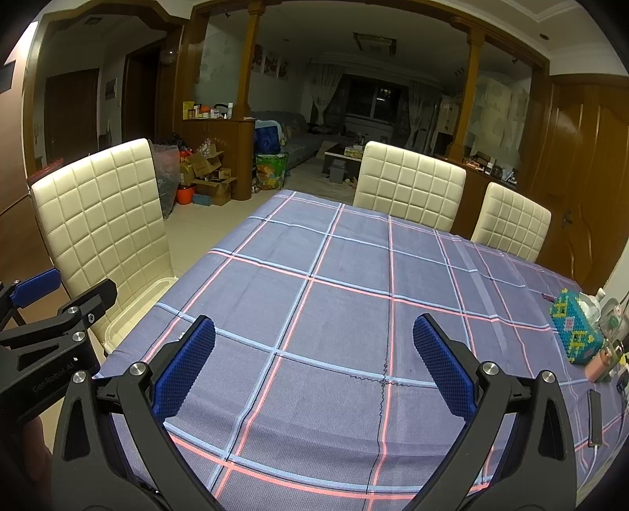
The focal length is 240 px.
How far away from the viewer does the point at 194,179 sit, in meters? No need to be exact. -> The depth of the point at 194,179 is 2.19 meters.
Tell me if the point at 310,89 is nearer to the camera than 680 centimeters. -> yes
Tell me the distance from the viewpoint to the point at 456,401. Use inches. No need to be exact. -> The camera is separated from the point at 456,401 by 3 inches.
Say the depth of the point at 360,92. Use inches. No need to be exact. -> The estimated depth of the point at 360,92 from the camera is 196 inches.
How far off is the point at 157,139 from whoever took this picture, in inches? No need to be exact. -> From the lens, the point at 157,139 is about 88 inches away.
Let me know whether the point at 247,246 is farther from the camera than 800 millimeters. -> no
